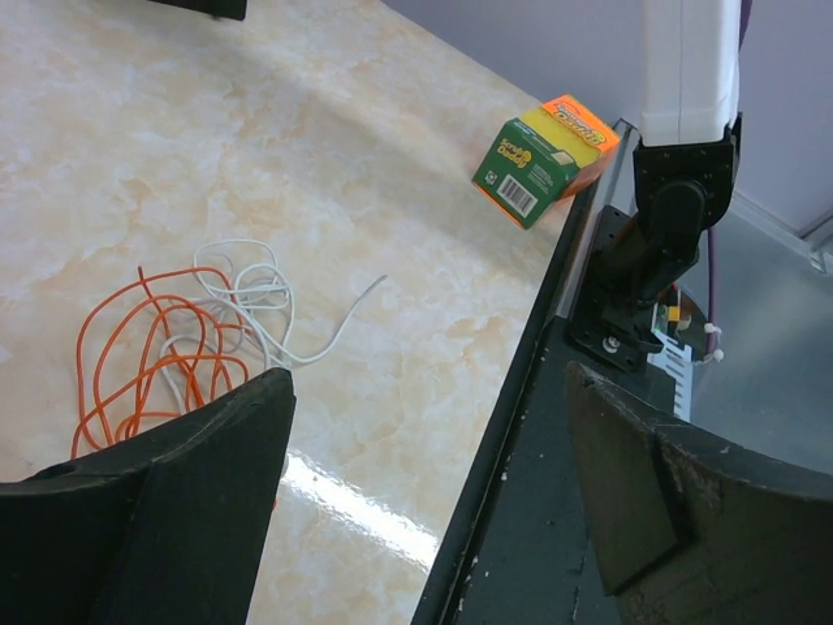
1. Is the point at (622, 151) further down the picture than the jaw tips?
No.
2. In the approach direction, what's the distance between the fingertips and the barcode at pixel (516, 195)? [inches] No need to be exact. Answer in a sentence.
The axial distance from the jaws to the barcode at pixel (516, 195) is 11 inches.
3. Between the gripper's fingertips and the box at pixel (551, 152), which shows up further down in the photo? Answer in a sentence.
The gripper's fingertips are further down in the photo.
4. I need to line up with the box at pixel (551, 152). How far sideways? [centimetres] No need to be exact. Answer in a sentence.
The lateral move that lines the hand up with the box at pixel (551, 152) is 10 centimetres right.
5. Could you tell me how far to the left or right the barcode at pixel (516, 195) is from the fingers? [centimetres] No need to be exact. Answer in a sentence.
The lateral offset of the barcode at pixel (516, 195) from the gripper fingertips is 8 centimetres right.
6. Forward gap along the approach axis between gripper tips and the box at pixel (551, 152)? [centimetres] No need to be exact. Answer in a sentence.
The forward offset of the box at pixel (551, 152) from the gripper's fingertips along the gripper's axis is 29 centimetres.
